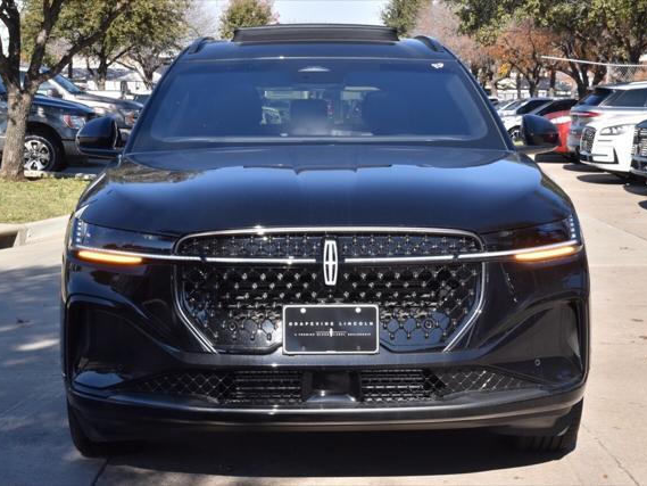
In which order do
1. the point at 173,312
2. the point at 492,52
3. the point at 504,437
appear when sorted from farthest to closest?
the point at 492,52 → the point at 504,437 → the point at 173,312

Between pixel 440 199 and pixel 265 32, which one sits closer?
pixel 440 199

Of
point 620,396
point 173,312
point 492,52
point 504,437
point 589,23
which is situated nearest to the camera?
point 173,312

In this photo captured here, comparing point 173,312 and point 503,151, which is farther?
point 503,151

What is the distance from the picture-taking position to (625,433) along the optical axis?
17.3 ft

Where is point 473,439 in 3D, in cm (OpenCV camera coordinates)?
(66, 87, 504)

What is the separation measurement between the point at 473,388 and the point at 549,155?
25.1 metres

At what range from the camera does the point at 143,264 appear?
4.01 m

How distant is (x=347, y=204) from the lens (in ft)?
13.4

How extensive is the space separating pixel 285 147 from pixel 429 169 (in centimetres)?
78

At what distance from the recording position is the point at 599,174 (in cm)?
2257

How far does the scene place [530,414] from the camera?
163 inches

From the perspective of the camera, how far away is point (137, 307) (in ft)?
13.1

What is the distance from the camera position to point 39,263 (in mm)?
10670

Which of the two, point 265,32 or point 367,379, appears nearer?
point 367,379

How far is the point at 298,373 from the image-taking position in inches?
156

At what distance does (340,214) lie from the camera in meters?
4.02

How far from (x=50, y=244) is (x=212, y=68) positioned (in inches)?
279

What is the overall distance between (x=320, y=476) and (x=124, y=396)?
3.19 ft

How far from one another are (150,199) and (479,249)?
4.01ft

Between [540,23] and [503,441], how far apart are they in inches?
1392

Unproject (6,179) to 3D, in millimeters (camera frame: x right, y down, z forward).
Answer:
(-4914, -986, 17625)

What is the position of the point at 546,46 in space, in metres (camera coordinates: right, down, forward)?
(10.95, -9.66, 56.07)
